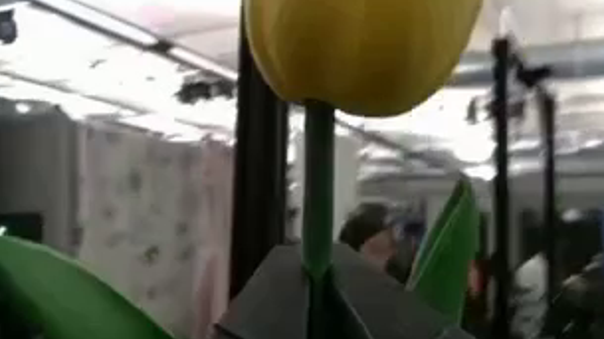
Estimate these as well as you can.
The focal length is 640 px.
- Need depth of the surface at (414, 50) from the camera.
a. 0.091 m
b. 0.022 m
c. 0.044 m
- a. 0.091 m
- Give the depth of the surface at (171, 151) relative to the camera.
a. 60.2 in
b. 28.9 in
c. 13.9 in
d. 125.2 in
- d. 125.2 in
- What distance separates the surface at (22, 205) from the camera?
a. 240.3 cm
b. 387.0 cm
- a. 240.3 cm
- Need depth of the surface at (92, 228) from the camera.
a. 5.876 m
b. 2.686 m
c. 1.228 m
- b. 2.686 m
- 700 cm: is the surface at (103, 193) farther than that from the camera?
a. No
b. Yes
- a. No
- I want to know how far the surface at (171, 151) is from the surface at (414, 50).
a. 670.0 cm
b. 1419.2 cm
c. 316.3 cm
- c. 316.3 cm
